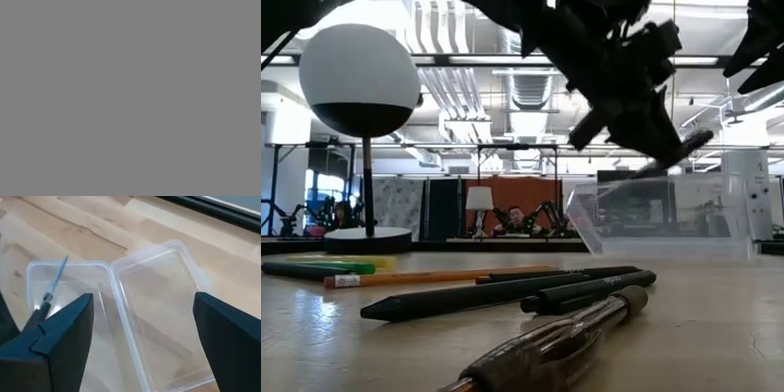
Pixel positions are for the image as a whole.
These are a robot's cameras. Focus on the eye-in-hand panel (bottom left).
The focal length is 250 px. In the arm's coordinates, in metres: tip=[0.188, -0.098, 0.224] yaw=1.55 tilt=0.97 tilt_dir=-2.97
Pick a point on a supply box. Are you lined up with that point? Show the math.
Supply box: pixel (112, 311)
Where the gripper would land if lowered vertically: (187, 384)
Error right in the image ≈ -0.100 m
Error up in the image ≈ 0.107 m
Image right, in the arm's axes = (cos(yaw), sin(yaw)) = (cos(1.55), sin(1.55)) = (0.021, 1.000)
Image up, in the arm's axes = (-sin(yaw), cos(yaw)) = (-1.000, 0.021)
Move = error right × image right + error up × image up = -0.100 × (0.021, 1.000) + 0.107 × (-1.000, 0.021) = (-0.109, -0.098) m
New position = tip + move = (0.188, -0.098) + (-0.109, -0.098) = (0.079, -0.196) m
Distance to move = √((-0.109)² + (-0.098)²) = 0.147 m
Lined up (within 0.02 m)? 0.147 ≥ 0.02, so no
